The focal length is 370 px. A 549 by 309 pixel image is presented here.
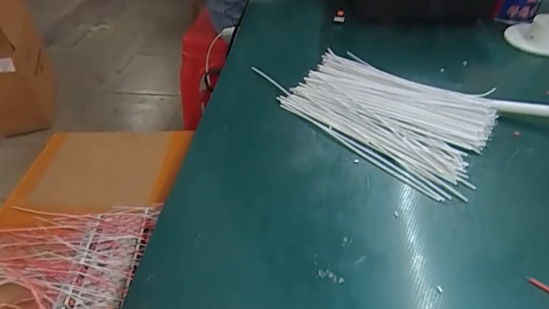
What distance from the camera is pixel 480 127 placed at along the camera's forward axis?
26.8cm

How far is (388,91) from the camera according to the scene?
11.98 inches

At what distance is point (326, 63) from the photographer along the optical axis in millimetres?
336

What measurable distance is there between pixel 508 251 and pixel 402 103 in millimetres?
132

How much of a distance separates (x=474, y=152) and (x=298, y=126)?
0.125m

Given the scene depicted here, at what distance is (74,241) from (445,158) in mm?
553

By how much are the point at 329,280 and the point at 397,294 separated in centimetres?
3.4

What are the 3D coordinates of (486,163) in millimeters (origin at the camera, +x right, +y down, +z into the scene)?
(144, 6, 252)

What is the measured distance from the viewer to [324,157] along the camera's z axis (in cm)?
25.6

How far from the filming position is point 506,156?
0.257m

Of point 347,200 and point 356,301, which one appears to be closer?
point 356,301

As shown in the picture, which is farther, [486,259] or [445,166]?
[445,166]

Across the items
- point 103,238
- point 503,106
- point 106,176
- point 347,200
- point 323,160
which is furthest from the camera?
point 106,176

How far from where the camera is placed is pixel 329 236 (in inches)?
8.26

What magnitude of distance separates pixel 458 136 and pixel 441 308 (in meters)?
0.133

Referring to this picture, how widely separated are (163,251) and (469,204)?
18.3 cm

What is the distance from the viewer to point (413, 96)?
29.6cm

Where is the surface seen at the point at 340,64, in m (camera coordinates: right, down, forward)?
(0.059, -0.081, 0.335)

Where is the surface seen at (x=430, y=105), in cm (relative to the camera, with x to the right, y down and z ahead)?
(12.1, -3.8, 28.8)

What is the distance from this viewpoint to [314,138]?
0.891ft

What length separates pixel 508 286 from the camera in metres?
0.189

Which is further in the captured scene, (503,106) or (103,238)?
(103,238)

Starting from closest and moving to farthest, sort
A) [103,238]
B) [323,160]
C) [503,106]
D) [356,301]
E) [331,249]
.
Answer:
[356,301], [331,249], [323,160], [503,106], [103,238]
